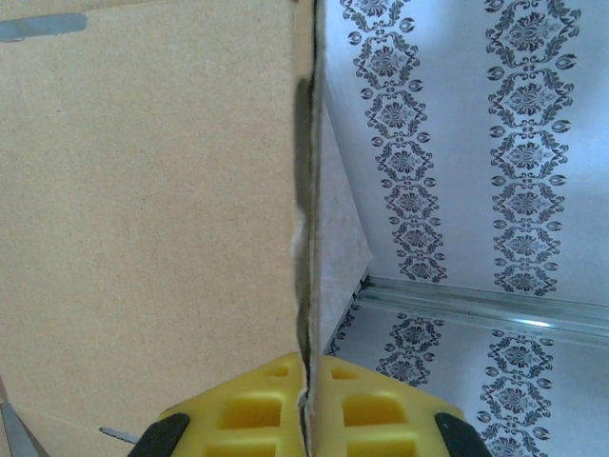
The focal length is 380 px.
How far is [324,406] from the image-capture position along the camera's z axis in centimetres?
6.6

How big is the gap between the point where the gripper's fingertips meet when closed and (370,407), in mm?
25

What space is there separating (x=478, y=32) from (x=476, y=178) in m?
0.15

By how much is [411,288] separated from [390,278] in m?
0.04

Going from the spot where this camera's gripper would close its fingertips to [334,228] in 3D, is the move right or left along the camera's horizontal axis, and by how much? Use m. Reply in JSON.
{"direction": "right", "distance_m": 0.036}

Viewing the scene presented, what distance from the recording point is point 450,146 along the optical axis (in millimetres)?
419

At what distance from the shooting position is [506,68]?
0.35 metres

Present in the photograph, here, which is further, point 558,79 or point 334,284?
point 334,284

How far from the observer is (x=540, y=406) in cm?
41.2

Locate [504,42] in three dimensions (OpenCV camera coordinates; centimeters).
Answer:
(18.2, -17.3, 33.6)

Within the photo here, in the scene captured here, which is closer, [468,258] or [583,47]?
[583,47]

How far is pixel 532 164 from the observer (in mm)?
390

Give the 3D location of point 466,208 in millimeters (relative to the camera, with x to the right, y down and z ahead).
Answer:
(198, -30, 457)

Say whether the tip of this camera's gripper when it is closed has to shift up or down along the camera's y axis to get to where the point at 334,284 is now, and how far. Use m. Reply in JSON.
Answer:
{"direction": "down", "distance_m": 0.030}

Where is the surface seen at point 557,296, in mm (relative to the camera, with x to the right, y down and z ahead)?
(321, 81, 471)

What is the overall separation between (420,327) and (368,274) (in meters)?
0.11

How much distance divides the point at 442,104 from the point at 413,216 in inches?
6.17

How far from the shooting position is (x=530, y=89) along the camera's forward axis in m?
0.35

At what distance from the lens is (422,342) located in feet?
1.71

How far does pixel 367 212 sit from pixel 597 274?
0.28 meters

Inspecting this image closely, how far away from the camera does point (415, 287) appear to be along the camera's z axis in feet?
1.86

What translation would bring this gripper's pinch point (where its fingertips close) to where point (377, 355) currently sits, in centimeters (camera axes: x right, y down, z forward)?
(10.2, 13.8, 43.4)

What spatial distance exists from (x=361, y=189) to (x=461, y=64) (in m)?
0.20

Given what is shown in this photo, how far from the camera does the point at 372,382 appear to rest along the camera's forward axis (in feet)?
0.24

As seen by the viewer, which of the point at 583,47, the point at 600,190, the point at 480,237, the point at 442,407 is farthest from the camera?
the point at 480,237

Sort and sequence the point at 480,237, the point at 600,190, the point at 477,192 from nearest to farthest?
1. the point at 600,190
2. the point at 477,192
3. the point at 480,237

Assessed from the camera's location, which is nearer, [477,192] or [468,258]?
[477,192]
